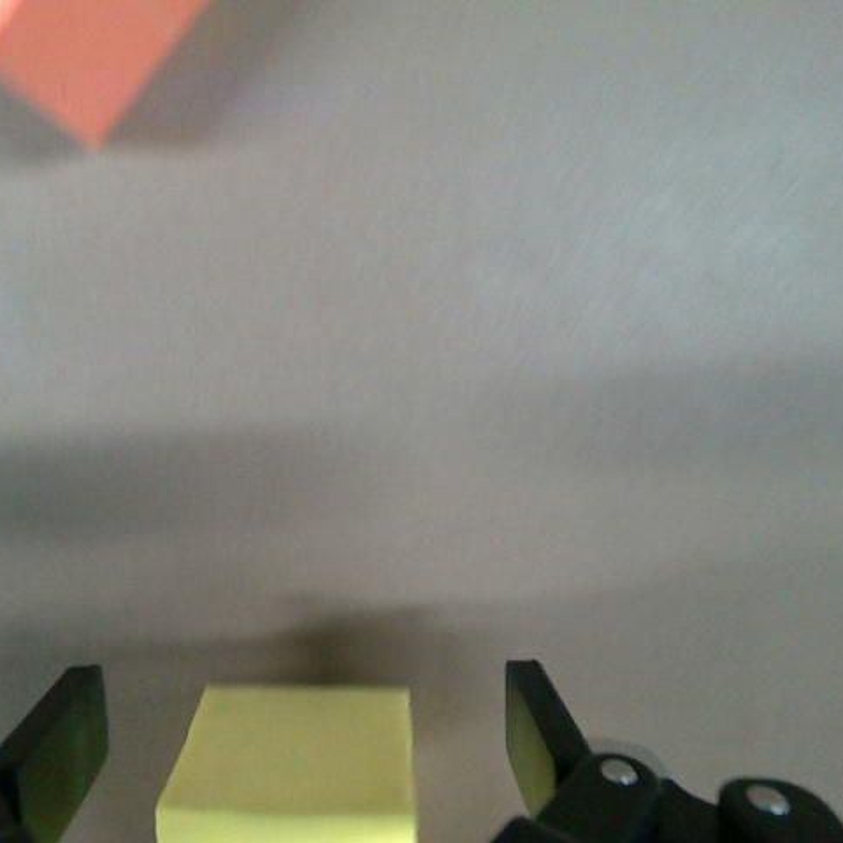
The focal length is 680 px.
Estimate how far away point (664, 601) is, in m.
0.206
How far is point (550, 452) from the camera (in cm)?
20.4
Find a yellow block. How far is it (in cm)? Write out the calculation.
Position in the image: (290, 768)
Endpoints: (176, 763), (411, 763)
Size in the image = 411 - 176 = 235 px
Actual size: about 5.6 cm
Depth = focal length * actual size / size in the image = 680 * 5.6 / 235 = 16.2 cm
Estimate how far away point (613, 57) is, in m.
0.194
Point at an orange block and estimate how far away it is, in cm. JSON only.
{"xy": [58, 51], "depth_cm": 15.3}
